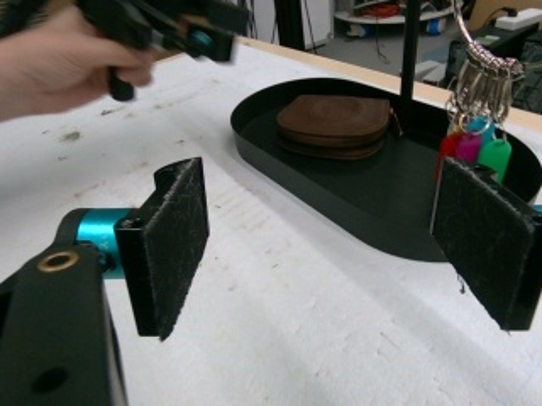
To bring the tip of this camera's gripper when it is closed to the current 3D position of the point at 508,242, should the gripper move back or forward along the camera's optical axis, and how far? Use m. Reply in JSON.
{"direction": "back", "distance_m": 0.039}

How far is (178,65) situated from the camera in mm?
642

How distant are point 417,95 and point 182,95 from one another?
0.318m

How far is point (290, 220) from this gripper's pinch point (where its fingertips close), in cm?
17.6

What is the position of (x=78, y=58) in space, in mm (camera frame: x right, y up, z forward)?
(-145, 110, 286)

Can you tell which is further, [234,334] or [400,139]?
[400,139]

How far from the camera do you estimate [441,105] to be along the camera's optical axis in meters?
0.422

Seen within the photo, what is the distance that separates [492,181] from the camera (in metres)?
0.085

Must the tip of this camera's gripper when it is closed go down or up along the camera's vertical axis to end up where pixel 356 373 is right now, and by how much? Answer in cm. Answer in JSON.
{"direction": "down", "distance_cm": 8.2}

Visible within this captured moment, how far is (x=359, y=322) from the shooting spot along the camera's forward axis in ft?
0.692

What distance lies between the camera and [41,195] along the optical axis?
372mm

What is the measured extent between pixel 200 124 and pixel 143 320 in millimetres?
390

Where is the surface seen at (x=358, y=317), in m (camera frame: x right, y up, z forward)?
(0.051, -0.067, 0.213)

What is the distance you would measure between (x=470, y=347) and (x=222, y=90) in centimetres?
44.3

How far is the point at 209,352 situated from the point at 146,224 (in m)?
0.160

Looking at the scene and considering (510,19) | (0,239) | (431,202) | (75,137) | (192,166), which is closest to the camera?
(192,166)

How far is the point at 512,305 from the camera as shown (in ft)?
0.238

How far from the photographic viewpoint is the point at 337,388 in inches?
7.26

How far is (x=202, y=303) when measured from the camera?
24.0 cm

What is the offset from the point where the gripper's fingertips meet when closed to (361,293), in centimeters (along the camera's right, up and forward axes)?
(4.1, -5.0, 11.4)

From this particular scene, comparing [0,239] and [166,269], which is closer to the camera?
[166,269]

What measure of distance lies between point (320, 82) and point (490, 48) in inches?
47.36

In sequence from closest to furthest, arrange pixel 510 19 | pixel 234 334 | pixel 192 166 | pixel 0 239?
1. pixel 192 166
2. pixel 234 334
3. pixel 0 239
4. pixel 510 19

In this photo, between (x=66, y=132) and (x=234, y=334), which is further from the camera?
(x=66, y=132)

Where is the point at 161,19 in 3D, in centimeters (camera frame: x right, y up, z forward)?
(-8.3, 14.0, 28.3)

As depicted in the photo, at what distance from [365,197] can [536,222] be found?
229 mm

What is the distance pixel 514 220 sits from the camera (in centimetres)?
7.1
